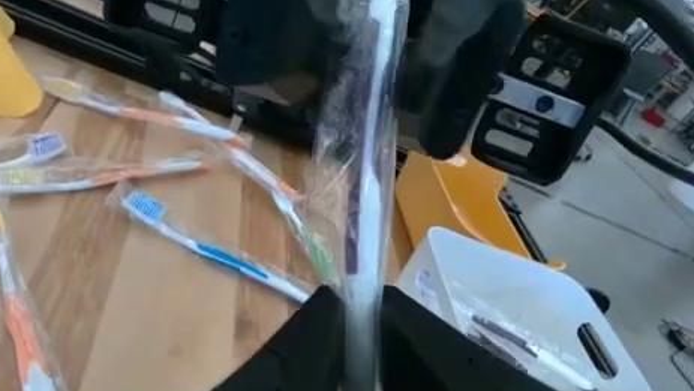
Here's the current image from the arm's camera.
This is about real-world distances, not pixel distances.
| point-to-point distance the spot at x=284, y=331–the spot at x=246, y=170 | 418 mm |
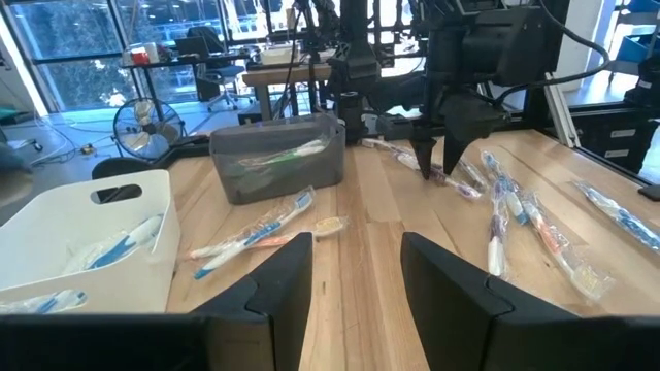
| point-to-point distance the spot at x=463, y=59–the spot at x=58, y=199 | 494 mm |
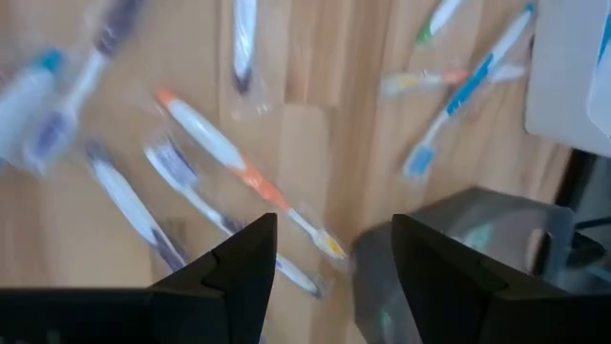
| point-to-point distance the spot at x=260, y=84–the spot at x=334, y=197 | 108 mm |
